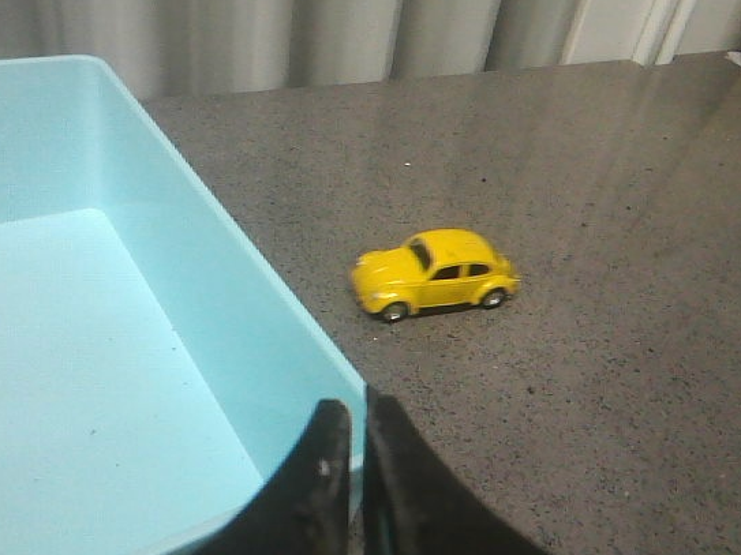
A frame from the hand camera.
Compared with the spot now at the image centre, does the blue box located at x=124, y=370 slip out of the picture later or earlier when the camera turns left? later
If I slice the image with a vertical cut through the gripper, which piece, left or right, would contain the car? right
Which side should I shove the blue box located at x=124, y=370 from, right or left, so it slides out of the frame across the more distant side edge? left
